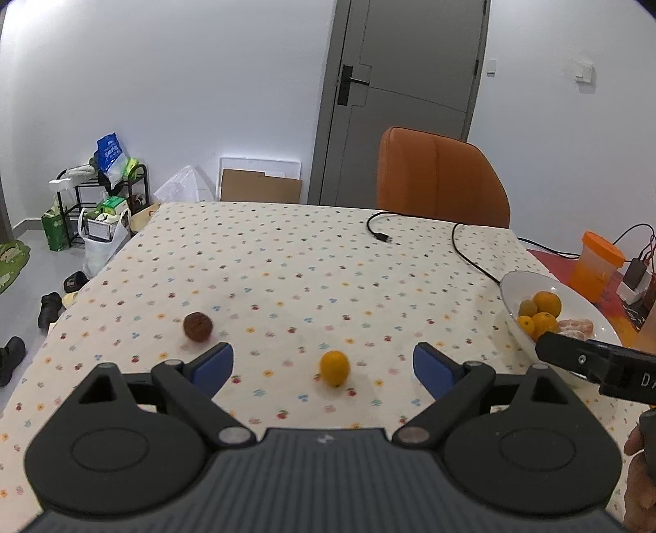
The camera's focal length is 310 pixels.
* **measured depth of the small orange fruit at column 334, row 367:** 9 inches
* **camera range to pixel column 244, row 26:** 46 inches
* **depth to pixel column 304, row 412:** 8 inches
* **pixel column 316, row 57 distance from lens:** 52 inches
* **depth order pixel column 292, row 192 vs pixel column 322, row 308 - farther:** pixel column 292, row 192
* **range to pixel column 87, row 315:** 9 inches
